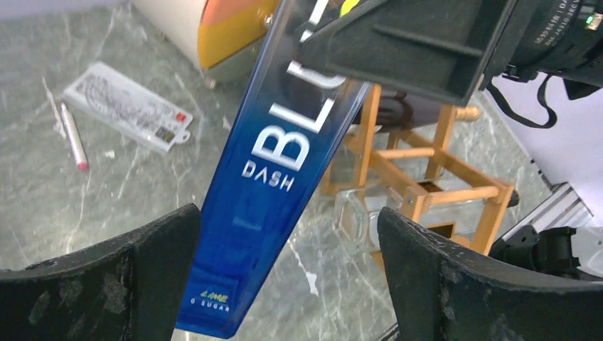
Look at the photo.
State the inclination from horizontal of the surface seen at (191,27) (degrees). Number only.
82
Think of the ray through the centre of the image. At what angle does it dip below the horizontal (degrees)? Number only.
64
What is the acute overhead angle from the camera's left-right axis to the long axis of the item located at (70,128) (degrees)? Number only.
63
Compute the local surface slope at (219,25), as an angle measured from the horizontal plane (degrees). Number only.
89
